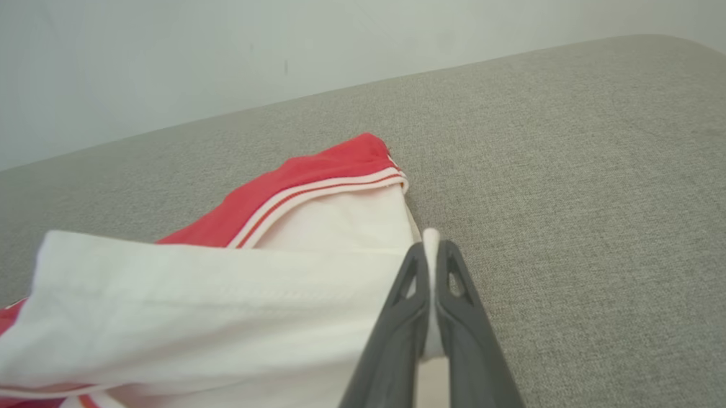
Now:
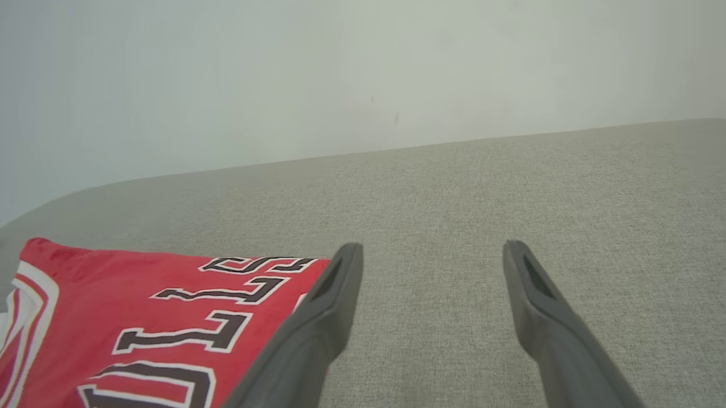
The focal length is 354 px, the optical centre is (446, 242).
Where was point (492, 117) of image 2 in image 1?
[393, 57]
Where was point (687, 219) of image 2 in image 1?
[578, 147]
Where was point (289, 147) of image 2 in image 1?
[164, 116]
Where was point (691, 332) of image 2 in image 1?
[569, 283]
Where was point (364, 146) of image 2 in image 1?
[252, 104]
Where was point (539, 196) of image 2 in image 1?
[417, 139]
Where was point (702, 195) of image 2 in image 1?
[598, 118]
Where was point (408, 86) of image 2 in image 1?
[289, 27]
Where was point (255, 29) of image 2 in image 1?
out of view
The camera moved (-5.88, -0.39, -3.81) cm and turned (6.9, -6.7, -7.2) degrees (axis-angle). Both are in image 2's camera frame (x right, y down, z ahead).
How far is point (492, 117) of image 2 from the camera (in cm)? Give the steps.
In image 1: (393, 57)
Lens distortion: small
Without the rotation = (393, 57) rotated by (-6.9, 6.7, 7.2) degrees = (456, 107)
Parallax in x = 456 − 492 = -36 px
Pixels from centre = 456 − 446 = 10 px
Depth = (focal length × move right − pixels from centre × move ahead) / parallax = (354 × (-5.88) − 10 × (-3.81)) / (-36) = (-2081.52 − (-38.1)) / (-36) = -2043.42 / (-36) = 56.8 cm
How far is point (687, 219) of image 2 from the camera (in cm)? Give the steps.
In image 1: (578, 147)
Lens distortion: small
Without the rotation = (578, 147) rotated by (-6.9, 6.7, 7.2) degrees = (633, 208)
Parallax in x = 633 − 687 = -54 px
Pixels from centre = 633 − 446 = 187 px
Depth = (focal length × move right − pixels from centre × move ahead) / parallax = (354 × (-5.88) − 187 × (-3.81)) / (-54) = (-2081.52 − (-712.47)) / (-54) = -1369.05 / (-54) = 25.4 cm
